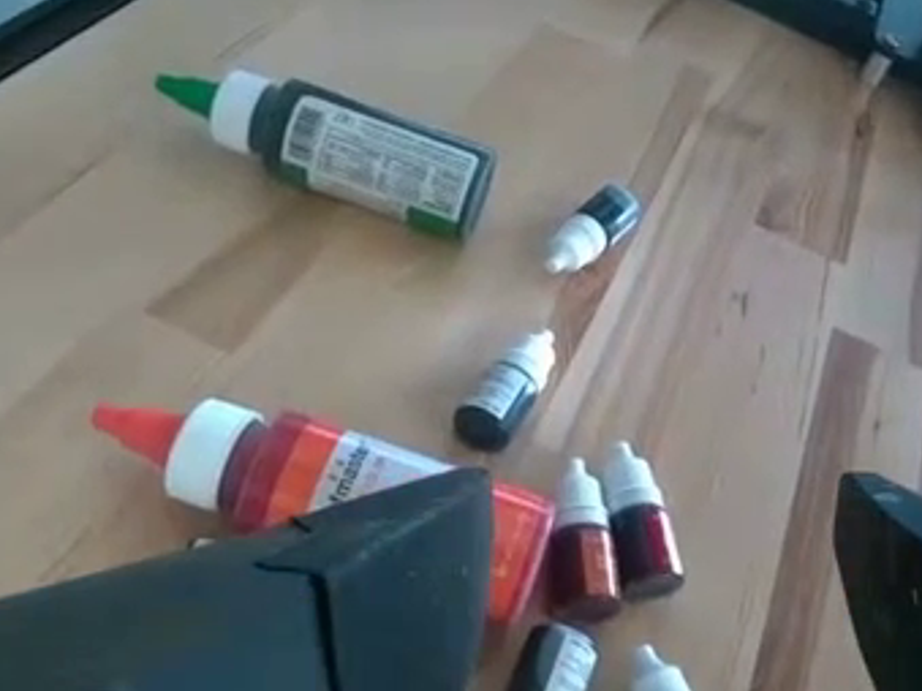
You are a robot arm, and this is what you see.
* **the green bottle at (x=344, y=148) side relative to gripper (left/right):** left
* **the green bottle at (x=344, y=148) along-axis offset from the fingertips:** 0.21 m
